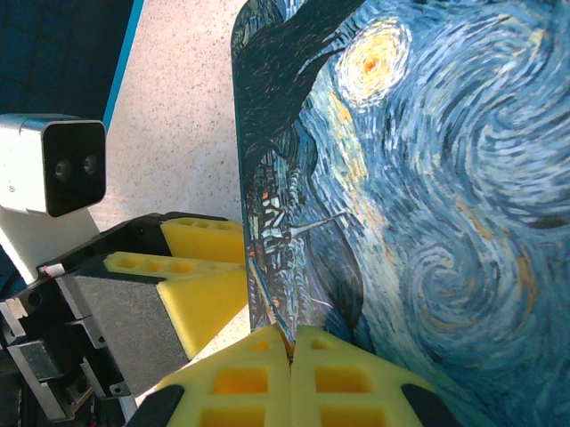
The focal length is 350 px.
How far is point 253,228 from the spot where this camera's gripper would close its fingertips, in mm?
44

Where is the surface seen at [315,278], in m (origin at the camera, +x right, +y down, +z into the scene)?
(0.008, 0.018, 0.101)

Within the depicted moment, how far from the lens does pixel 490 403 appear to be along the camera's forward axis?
0.067 m

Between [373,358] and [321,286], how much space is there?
0.030 meters

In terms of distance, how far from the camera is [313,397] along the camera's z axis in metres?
0.060

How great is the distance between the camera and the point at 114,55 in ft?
1.751

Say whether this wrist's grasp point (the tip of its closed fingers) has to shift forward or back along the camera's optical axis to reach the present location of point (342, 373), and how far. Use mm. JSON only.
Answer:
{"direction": "back", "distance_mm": 21}

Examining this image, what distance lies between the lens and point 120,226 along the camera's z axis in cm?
19.5

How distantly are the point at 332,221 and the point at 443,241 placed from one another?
0.031 m

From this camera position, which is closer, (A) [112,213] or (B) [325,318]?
(B) [325,318]

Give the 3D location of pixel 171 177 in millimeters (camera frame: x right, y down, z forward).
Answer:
(-112, -39, 338)

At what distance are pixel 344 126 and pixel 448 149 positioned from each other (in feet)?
0.102

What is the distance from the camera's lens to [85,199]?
166 millimetres

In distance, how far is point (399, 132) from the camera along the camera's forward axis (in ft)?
0.283

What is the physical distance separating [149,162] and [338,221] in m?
0.335

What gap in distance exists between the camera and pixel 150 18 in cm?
43.0

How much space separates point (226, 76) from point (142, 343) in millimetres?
226

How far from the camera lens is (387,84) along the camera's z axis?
0.295 ft

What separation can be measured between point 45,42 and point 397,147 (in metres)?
0.580

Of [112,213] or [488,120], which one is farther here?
[112,213]

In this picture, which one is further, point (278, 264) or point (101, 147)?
point (101, 147)

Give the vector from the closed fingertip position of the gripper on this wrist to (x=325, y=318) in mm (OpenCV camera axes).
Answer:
(9, -6, 4)

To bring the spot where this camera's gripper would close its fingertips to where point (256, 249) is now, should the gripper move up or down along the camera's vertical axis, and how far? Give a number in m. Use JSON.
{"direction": "up", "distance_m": 0.024}

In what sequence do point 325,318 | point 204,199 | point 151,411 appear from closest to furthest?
point 151,411 < point 325,318 < point 204,199

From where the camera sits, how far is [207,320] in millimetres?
138

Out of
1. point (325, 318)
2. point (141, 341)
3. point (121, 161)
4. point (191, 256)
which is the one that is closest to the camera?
point (325, 318)

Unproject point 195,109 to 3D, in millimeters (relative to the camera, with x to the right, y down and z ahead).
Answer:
(-83, -99, 319)
